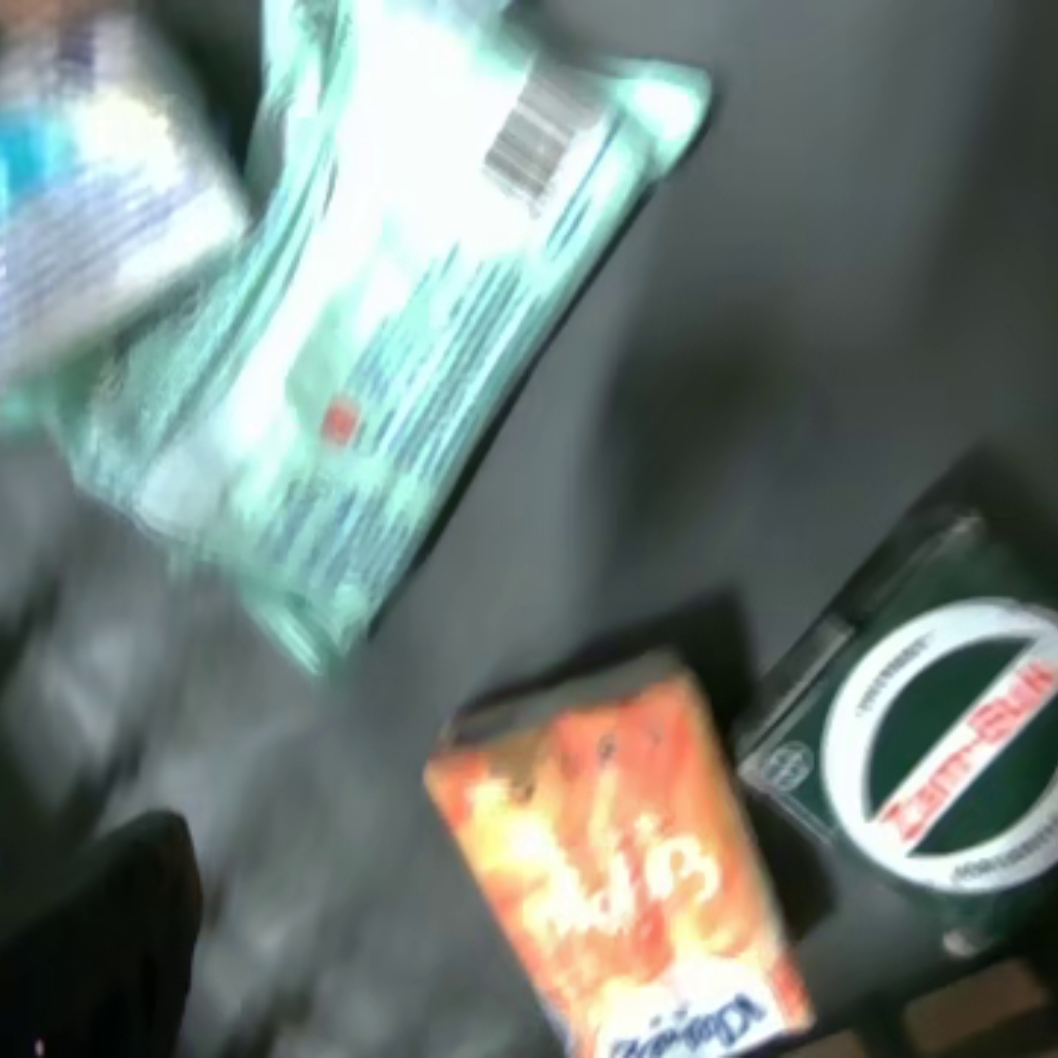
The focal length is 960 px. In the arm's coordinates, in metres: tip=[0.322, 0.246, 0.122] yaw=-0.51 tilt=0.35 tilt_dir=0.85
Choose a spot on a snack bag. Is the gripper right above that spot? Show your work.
Snack bag: at (589, 806)
Spot straight below the gripper: (583, 639)
Offset right in the picture ~ 0.000 m
Offset up in the picture ~ -0.023 m
Picture right, in the arm's axes = (cos(yaw), sin(yaw)) = (cos(-0.51), sin(-0.51)) = (0.873, -0.488)
Picture up, in the arm's axes = (-sin(yaw), cos(yaw)) = (0.488, 0.873)
Move = offset right * picture right + offset up * picture up = 0.000 * (0.873, -0.488) + (-0.023) * (0.488, 0.873) = (-0.011, -0.020) m
Goal = tip + move = (0.322, 0.246) + (-0.011, -0.020) = (0.311, 0.226) m
Distance to move = sqrt((-0.011)**2 + (-0.020)**2) = 0.023 m
Lined up (within 0.02 m)? 0.023 >= 0.02, so no
